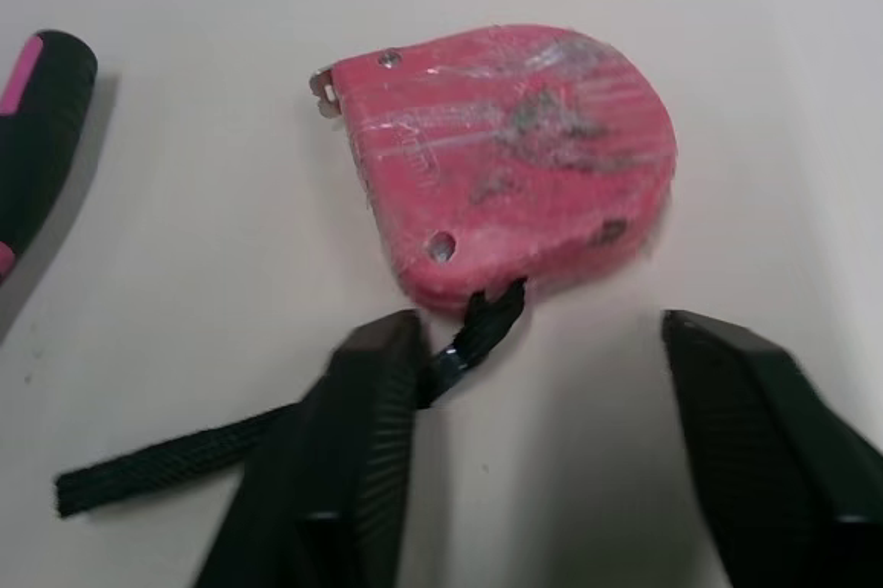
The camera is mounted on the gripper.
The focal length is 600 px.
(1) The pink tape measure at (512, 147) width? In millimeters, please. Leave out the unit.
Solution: 57
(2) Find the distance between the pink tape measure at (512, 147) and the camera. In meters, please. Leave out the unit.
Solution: 0.108
